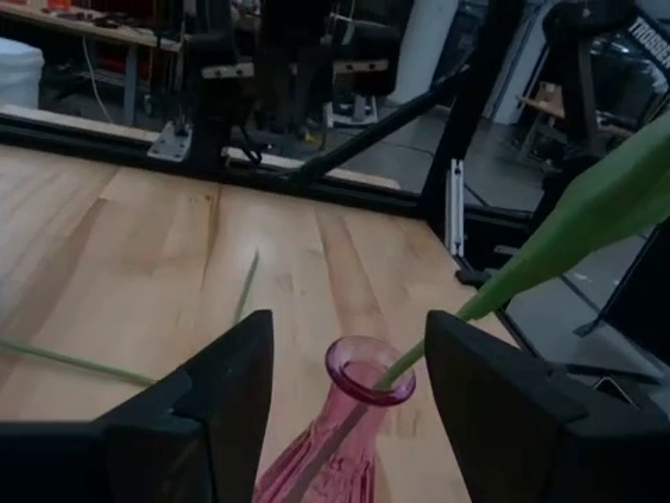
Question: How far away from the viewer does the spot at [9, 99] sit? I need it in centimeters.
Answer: Approximately 207.4 centimeters

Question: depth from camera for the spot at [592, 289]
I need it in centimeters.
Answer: Approximately 283.5 centimeters

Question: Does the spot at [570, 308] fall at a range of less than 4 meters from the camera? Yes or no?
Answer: Yes

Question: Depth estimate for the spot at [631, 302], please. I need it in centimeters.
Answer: Approximately 223.8 centimeters

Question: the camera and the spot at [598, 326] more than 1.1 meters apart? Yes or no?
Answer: Yes

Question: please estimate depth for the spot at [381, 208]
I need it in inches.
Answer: Approximately 28.6 inches

